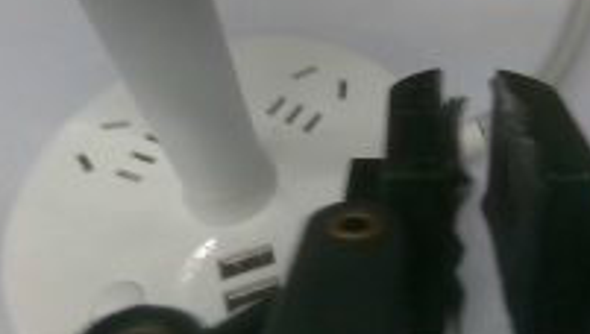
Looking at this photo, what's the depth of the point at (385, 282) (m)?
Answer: 0.062 meters
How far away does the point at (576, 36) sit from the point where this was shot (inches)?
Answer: 8.3 inches
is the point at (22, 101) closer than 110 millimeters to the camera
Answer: no
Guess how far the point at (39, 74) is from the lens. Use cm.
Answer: 25.2 centimeters
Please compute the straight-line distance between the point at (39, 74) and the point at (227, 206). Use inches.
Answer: 5.0 inches
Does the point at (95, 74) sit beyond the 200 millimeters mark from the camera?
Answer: yes
